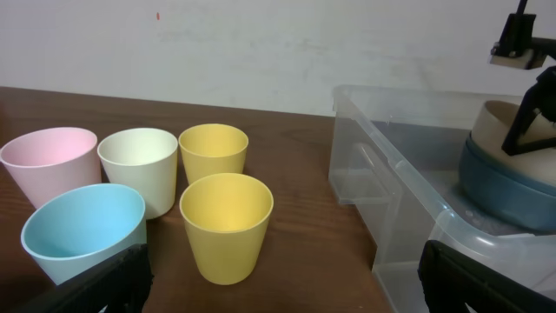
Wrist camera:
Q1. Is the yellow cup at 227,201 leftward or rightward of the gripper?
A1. Left.

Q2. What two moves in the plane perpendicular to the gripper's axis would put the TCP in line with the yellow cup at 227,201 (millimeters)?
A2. Left 51 mm; down 86 mm.

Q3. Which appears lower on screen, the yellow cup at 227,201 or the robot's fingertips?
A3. The robot's fingertips.

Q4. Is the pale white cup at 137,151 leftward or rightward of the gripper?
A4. Left.

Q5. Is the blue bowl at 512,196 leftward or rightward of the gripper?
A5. Right.

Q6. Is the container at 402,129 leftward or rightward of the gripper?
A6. Right.

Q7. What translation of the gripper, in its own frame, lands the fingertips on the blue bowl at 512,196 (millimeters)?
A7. Right 281 mm; down 118 mm; forward 211 mm.

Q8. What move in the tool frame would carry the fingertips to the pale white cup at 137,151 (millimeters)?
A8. Left 164 mm; down 65 mm; forward 223 mm.

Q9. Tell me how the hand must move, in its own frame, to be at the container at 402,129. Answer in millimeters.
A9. Right 178 mm; down 71 mm; forward 315 mm.

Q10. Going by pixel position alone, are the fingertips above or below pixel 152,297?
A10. Above.

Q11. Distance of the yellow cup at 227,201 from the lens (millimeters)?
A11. Approximately 273 mm.

